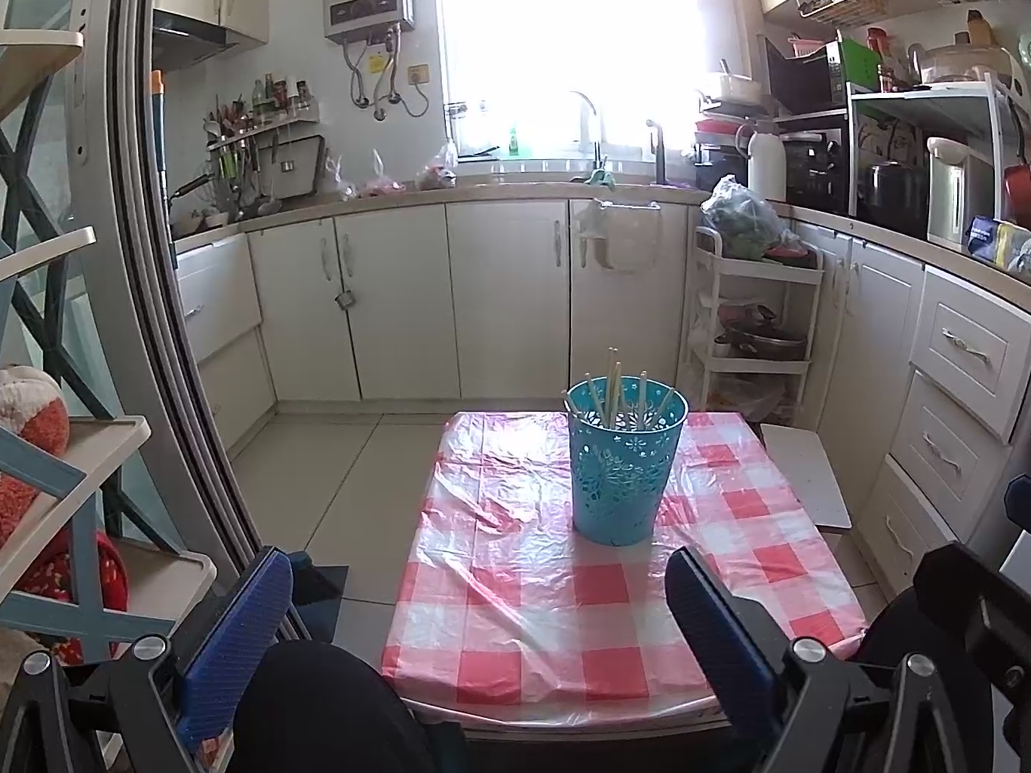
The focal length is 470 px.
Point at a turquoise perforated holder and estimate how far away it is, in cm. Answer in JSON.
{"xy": [623, 470], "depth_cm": 43.8}
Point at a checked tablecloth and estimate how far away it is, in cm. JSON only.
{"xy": [517, 609], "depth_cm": 42.8}
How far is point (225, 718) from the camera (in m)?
0.069
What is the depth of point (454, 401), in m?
1.634
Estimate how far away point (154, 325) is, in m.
0.378
